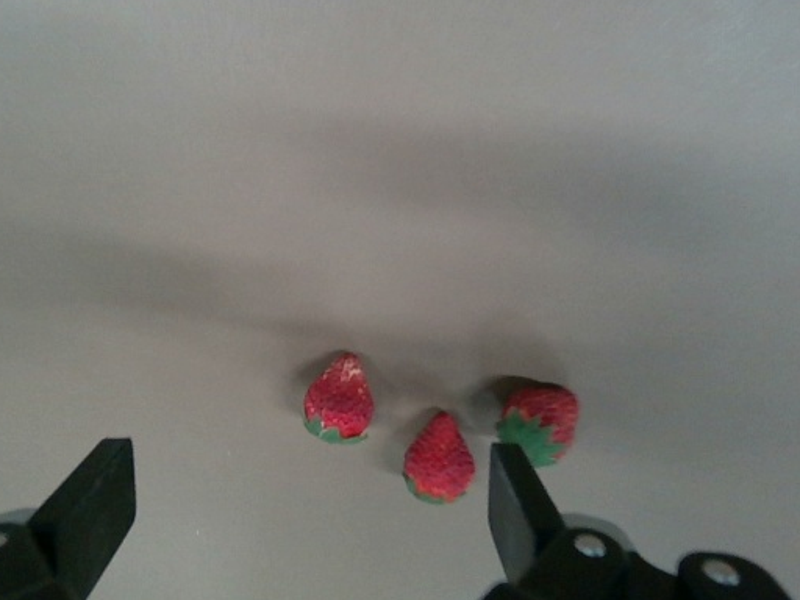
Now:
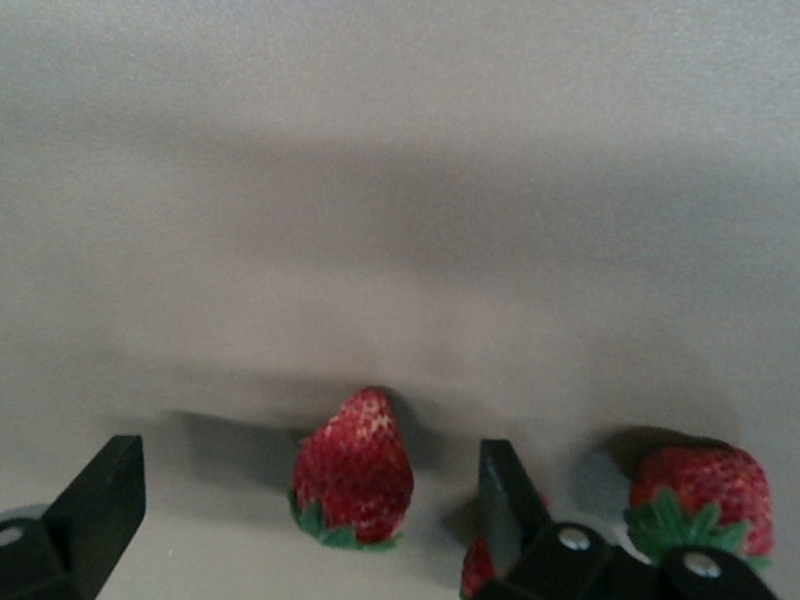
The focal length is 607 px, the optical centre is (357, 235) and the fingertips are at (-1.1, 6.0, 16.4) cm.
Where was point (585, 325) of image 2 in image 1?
[477, 317]
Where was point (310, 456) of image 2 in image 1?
[314, 392]
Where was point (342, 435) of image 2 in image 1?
[333, 380]
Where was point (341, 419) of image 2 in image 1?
[331, 370]
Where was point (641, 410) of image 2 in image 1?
[509, 366]
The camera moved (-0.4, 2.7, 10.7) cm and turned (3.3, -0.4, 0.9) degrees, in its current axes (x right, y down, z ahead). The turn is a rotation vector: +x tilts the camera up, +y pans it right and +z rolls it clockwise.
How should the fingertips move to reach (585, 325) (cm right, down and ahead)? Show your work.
Same point in image 1: (477, 317)
Lens distortion: small
Without the rotation = (477, 317) rotated by (-3.3, 0.4, -0.9) degrees = (484, 351)
Parallax in x = 484 - 585 = -101 px
Pixels from centre = 484 - 357 = 127 px
Depth = (focal length × move right - pixels from centre × move ahead) / parallax = (607 × (-0.4) - 127 × 10.7) / (-101) = (-242.8 - 1358.9) / (-101) = -1601.7 / (-101) = 15.9 cm
Right of the camera = (x - centre x) × depth / focal length = (585 - 357) × 15.9 / 607 = 6.0 cm
Down from the camera = (y - centre y) × depth / focal length = (325 - 235) × 15.9 / 607 = 2.4 cm
Offset = (right, down, depth) - fingertips = (6.0, 2.4, 15.9) - (-1.1, 6.0, 16.4) = (7.1, -3.6, -0.5) cm
If I closed now, would that point be between the fingertips? no
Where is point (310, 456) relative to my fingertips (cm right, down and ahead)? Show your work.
Same point in image 1: (314, 392)
Lens distortion: small, but the point shifts too little to triangulate reliably
Estimated depth ≈ 14.5 cm
Right of the camera = (x - centre x) × depth / focal length = (310 - 357) × 14.5 / 607 = -1.1 cm
Down from the camera = (y - centre y) × depth / focal length = (456 - 235) × 14.5 / 607 = 5.3 cm
Offset = (right, down, depth) - fingertips = (-1.1, 5.3, 14.5) - (-1.1, 6.0, 16.4) = (0.0, -0.7, -1.9) cm
If I closed now, would that point be between the fingertips? yes
